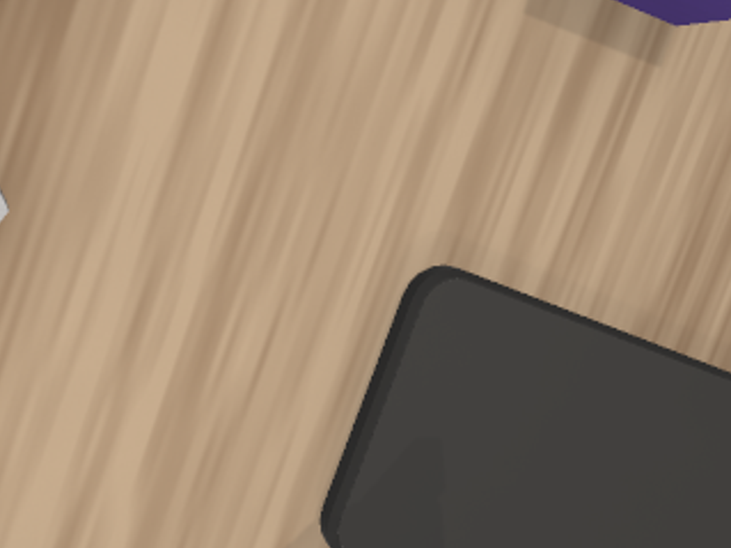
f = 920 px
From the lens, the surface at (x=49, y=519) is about 181 millimeters away.
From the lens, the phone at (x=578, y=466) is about 215 millimeters away.
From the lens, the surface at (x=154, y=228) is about 179 millimeters away.
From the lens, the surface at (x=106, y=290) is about 177 millimeters away.
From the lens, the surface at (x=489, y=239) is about 206 millimeters away.
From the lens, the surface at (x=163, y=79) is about 175 millimeters away.
